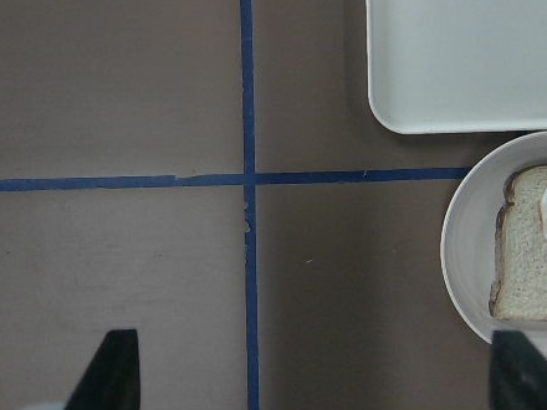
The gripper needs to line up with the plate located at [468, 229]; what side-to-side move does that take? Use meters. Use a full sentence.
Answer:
Laterally, the plate located at [468, 229] lies away from the gripper tips by 0.162 meters to the right.
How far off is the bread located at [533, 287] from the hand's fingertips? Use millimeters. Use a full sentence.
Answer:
The bread located at [533, 287] is located 402 millimeters from the end effector's fingertips.
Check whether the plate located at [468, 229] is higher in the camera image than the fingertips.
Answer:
Yes.
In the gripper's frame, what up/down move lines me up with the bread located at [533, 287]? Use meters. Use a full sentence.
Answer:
The up/down offset of the bread located at [533, 287] from the tool axis, in the end effector's frame, is 0.108 meters down.
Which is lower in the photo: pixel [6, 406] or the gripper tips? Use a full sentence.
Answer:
Pixel [6, 406] is lower in the photo.
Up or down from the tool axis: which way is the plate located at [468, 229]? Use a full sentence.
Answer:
To aim directly at the plate located at [468, 229], the end effector must shift, in its own frame, down.
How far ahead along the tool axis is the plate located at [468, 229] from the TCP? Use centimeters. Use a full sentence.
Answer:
The along-axis distance from the fingertips to the plate located at [468, 229] works out to 34.1 centimeters.
